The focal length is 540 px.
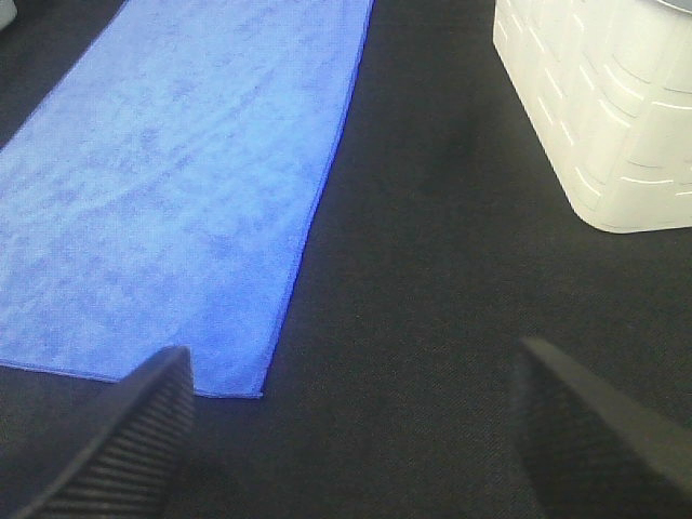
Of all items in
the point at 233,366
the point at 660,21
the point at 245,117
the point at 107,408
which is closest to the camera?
the point at 107,408

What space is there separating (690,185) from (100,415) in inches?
16.34

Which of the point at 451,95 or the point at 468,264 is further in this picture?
the point at 451,95

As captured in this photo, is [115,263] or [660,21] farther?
[115,263]

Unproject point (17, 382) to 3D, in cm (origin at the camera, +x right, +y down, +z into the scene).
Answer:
(-22.5, 9.7, 37.4)

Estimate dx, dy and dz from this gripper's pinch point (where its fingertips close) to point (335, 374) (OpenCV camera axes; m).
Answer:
(-0.007, 0.060, 0.247)

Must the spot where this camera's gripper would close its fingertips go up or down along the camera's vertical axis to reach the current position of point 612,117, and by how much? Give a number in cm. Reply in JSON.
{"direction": "up", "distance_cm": 11.3}

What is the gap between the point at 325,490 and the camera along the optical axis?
0.325 meters

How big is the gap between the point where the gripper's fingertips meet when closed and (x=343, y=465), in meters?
0.237

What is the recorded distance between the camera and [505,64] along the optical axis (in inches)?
21.63

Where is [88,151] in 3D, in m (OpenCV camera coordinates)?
(-0.239, -0.083, 0.506)

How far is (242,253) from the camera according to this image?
431 mm

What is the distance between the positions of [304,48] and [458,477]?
0.453 metres

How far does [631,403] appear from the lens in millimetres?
87

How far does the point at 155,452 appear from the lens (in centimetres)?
9.7

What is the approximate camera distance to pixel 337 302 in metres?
0.401

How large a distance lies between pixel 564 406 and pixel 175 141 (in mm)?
477

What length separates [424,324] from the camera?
38.7 centimetres

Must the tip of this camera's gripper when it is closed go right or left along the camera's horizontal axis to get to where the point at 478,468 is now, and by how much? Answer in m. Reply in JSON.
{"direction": "right", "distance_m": 0.079}

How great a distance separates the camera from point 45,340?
39.2 cm

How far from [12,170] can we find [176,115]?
15.3cm

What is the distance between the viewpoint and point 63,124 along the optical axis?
1.737 ft

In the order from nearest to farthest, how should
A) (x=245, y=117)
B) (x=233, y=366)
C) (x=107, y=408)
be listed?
(x=107, y=408), (x=233, y=366), (x=245, y=117)

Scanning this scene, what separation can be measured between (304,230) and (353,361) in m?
0.121

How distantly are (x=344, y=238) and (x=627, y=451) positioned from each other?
0.364 meters

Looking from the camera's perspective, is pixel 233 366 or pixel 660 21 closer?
pixel 660 21

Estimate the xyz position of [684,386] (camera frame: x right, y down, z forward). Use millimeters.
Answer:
(219, 94, 353)
